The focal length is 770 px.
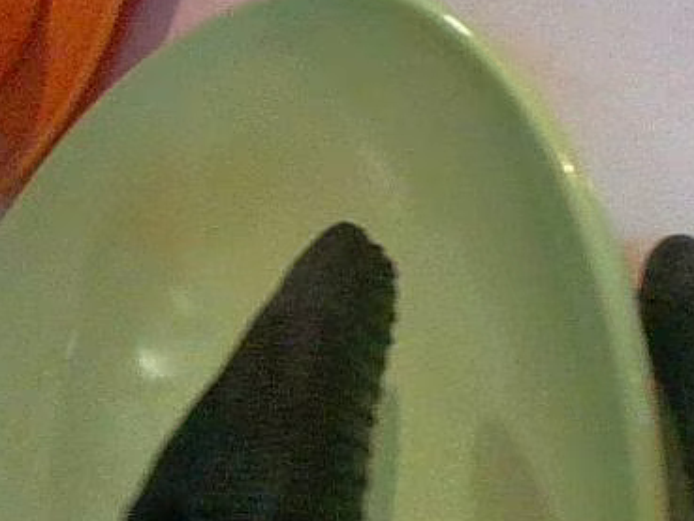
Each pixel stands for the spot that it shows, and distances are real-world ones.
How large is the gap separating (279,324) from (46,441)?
154mm

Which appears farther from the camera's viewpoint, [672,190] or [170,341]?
[170,341]

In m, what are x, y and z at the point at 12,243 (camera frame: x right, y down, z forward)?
(-0.088, -0.005, 0.215)

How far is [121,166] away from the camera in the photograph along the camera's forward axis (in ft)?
0.625

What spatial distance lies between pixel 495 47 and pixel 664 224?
0.134 ft

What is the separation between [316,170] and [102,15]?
0.306 feet

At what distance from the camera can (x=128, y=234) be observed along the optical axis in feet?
0.636

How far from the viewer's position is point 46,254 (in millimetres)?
210

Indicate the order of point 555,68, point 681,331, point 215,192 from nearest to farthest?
point 681,331 → point 555,68 → point 215,192

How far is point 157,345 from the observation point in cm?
19.4

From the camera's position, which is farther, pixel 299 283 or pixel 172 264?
pixel 172 264

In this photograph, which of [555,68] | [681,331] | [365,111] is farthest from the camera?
[365,111]

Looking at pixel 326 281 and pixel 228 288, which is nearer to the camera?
pixel 326 281

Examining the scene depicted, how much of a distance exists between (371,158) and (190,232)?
2.34 inches

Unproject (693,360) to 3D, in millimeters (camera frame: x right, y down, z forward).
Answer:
(38, 11, 79)

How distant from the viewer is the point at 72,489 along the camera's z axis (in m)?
0.208

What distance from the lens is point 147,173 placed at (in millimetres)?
186

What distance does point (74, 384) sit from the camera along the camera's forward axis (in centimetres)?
20.9

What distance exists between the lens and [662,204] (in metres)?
0.096

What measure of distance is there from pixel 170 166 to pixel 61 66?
68mm

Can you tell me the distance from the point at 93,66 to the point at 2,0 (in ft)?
0.152

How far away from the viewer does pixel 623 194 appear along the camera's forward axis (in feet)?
0.328

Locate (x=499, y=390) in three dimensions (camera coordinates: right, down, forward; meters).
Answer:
(0.023, 0.020, 0.113)
